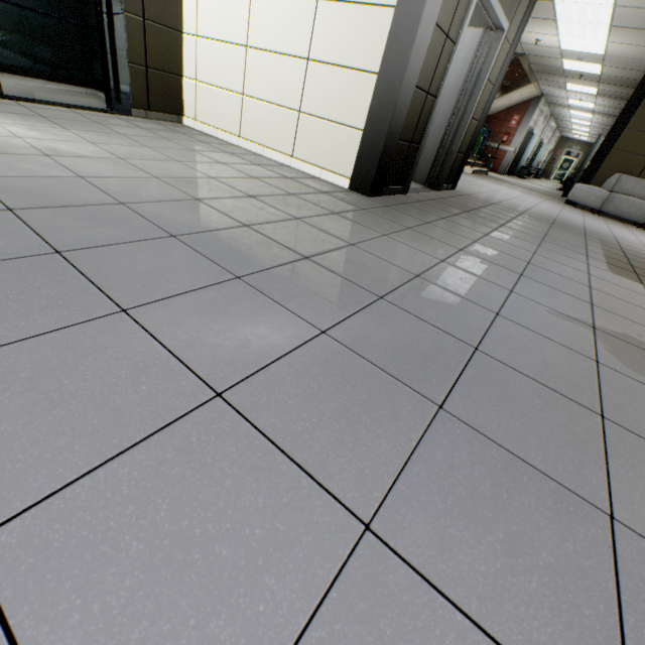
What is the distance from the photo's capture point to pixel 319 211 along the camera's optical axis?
8.96ft

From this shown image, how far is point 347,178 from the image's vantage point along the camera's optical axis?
12.4 ft

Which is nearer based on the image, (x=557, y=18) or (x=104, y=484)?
(x=104, y=484)

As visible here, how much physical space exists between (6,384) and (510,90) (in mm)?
16654

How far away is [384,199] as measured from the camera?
383 cm

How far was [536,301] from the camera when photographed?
2123 mm

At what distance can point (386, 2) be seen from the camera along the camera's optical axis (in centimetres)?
299

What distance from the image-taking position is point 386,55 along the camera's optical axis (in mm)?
3105

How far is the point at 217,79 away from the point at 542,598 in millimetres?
5762

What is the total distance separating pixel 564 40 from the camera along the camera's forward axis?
7.64 m

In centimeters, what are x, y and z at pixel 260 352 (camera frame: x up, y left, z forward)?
(-10, 21, 109)

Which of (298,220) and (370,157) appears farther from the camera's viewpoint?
(370,157)

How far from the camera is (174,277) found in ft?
4.43

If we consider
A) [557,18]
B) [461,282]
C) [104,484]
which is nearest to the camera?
[104,484]

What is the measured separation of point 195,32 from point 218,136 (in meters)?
1.28

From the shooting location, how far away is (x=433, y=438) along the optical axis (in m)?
0.95

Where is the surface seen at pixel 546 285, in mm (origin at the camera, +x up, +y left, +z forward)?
(282, -1717, 2469)

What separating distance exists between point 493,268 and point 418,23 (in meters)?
2.32

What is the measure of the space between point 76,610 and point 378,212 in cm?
325

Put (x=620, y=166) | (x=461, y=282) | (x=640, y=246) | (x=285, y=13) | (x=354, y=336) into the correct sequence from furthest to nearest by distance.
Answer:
(x=620, y=166) → (x=640, y=246) → (x=285, y=13) → (x=461, y=282) → (x=354, y=336)

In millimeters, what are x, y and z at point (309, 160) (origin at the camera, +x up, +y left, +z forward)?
(2008, 156, 4004)

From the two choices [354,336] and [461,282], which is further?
[461,282]

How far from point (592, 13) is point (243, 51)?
22.4 ft
